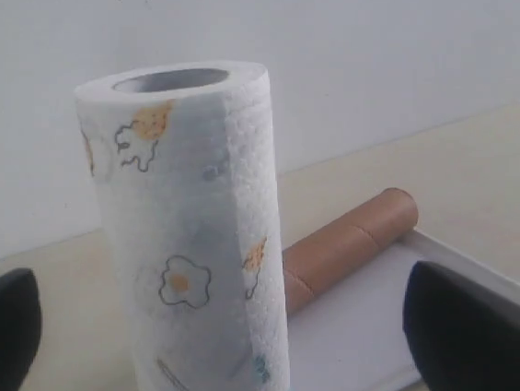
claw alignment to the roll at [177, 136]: 1.8 cm left and 3.6 cm up
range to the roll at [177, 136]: 15.9 cm
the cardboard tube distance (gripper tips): 33.2 cm
